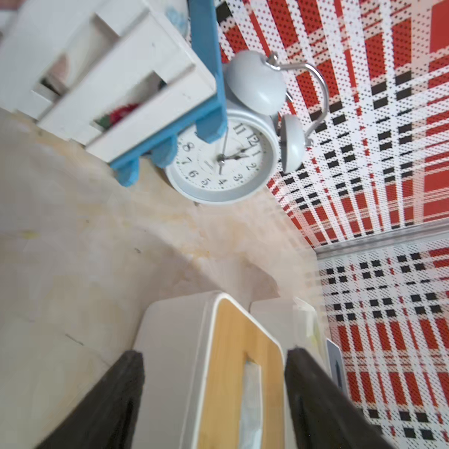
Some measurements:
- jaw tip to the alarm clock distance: 16.9cm
